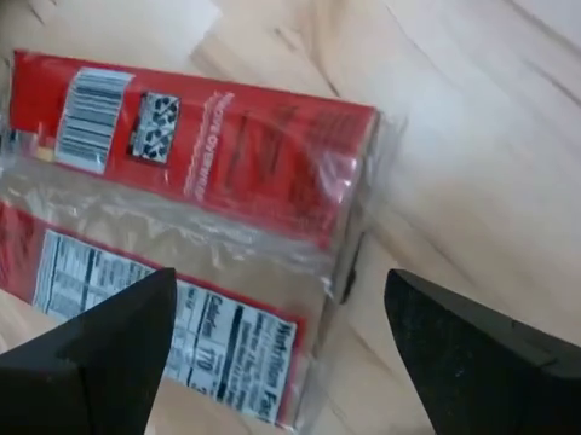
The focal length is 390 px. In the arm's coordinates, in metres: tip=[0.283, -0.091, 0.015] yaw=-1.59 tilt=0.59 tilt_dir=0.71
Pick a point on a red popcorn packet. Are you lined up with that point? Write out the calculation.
Red popcorn packet: pixel (248, 151)
Going straight down, the gripper lands at: (289, 283)
Gap right in the image ≈ -0.012 m
Gap up in the image ≈ 0.040 m
Image right, in the arm's axes = (cos(yaw), sin(yaw)) = (cos(-1.59), sin(-1.59)) = (-0.019, -1.000)
Image up, in the arm's axes = (-sin(yaw), cos(yaw)) = (1.000, -0.019)
Move = gap right × image right + gap up × image up = -0.012 × (-0.019, -1.000) + 0.040 × (1.000, -0.019) = (0.040, 0.011) m
New position = tip + move = (0.283, -0.091) + (0.040, 0.011) = (0.323, -0.080) m
Distance to move = √(0.040² + 0.011²) = 0.041 m
Lined up (within 0.02 m)? 0.041 ≥ 0.02, so no
